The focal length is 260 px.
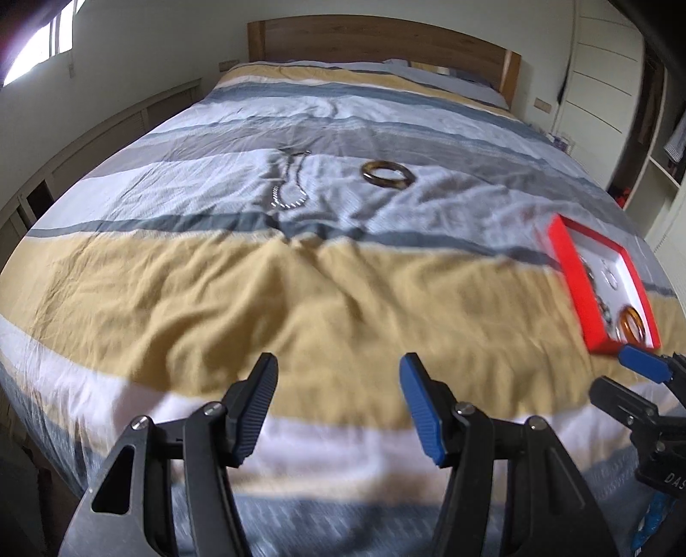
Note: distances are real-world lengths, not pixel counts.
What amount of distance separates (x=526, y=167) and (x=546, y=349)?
19.79 inches

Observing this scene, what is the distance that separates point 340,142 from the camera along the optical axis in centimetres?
42.3

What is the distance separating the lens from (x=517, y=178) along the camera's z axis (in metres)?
0.407

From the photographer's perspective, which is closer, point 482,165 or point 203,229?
point 203,229

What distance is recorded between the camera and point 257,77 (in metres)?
0.958

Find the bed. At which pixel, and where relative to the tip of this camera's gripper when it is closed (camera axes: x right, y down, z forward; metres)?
(299, 300), offset (-0.031, -0.026, 0.076)

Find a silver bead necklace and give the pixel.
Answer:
(288, 188)

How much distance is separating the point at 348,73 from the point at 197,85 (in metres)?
1.265

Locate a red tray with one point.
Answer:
(575,282)

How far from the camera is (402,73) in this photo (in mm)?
1085

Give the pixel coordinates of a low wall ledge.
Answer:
(107, 128)

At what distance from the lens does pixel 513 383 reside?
16.1cm

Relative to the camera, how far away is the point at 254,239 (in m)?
0.247

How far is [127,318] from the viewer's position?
18.3 centimetres

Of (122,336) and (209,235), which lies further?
(209,235)

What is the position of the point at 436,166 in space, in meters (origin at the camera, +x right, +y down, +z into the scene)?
(0.158, -0.200, 0.380)

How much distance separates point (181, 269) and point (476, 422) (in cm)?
26.0

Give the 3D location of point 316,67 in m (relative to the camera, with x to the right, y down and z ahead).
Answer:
(-0.126, -1.212, 1.060)

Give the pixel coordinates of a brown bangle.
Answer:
(386, 174)

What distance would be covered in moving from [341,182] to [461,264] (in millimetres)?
185

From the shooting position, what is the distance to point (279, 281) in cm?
21.5

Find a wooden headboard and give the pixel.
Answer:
(386, 38)

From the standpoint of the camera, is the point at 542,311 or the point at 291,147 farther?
the point at 291,147
